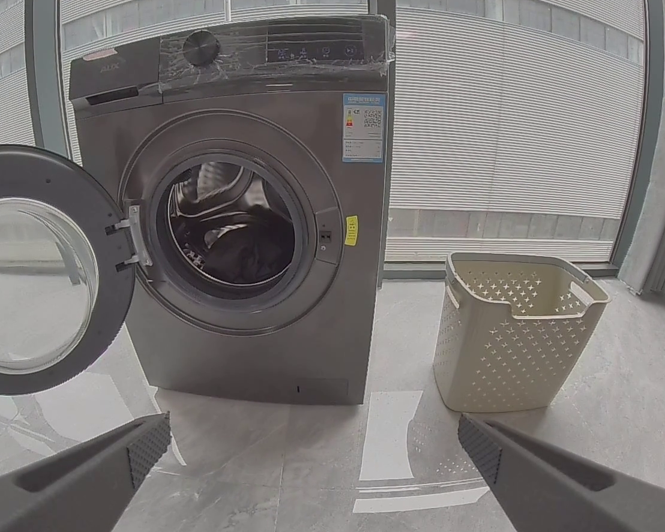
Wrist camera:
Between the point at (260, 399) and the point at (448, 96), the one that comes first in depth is the point at (260, 399).
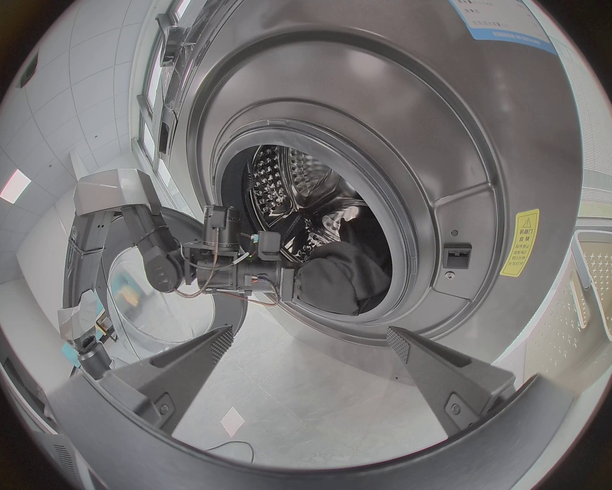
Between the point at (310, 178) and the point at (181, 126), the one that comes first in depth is the point at (181, 126).
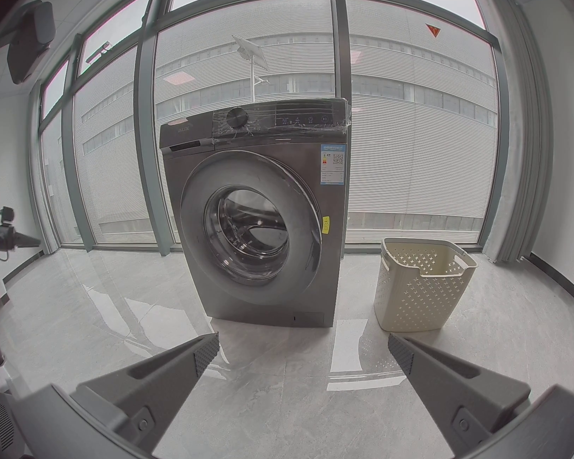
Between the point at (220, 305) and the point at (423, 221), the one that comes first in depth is the point at (220, 305).
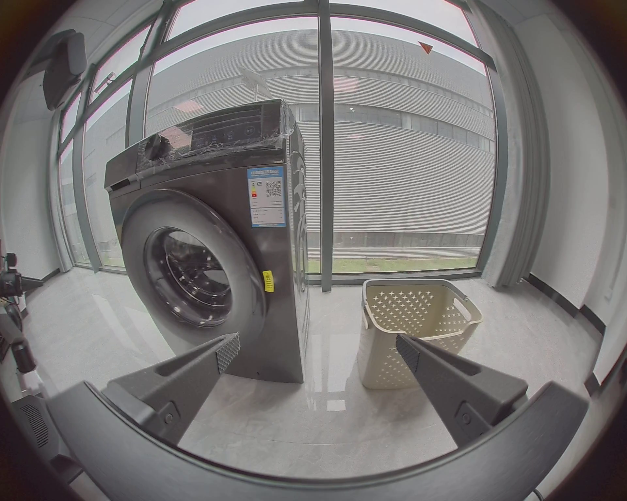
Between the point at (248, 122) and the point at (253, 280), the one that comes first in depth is the point at (248, 122).
